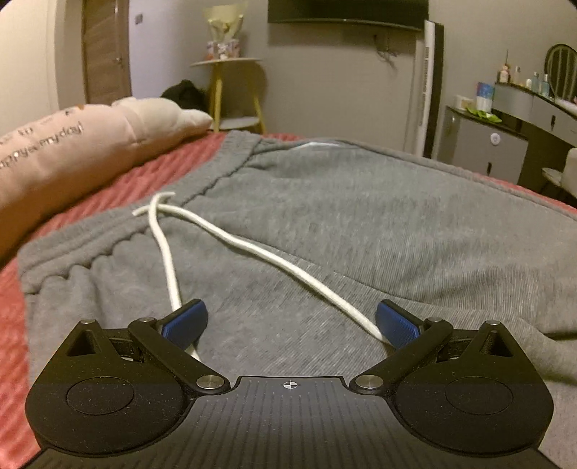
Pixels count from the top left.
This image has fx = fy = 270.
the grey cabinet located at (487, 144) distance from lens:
100 centimeters
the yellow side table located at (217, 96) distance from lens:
166 centimeters
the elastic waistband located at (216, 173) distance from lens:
26 centimeters
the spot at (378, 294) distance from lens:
14 centimeters
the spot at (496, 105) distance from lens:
99 centimeters
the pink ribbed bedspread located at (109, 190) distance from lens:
28 centimeters
